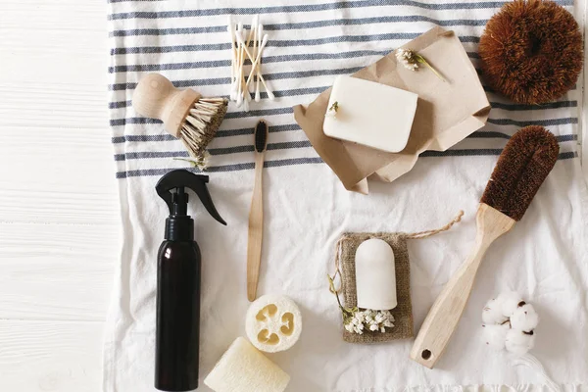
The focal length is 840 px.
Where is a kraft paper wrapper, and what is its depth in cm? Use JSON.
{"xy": [431, 114], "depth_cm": 87.8}
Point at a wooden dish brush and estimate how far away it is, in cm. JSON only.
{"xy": [489, 225], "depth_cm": 86.4}
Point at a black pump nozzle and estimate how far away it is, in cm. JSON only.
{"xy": [181, 201], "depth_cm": 84.2}
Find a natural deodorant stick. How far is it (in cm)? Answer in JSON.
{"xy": [375, 275], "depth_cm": 84.5}
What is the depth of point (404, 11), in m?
0.89
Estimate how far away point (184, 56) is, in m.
0.88
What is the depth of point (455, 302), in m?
0.86
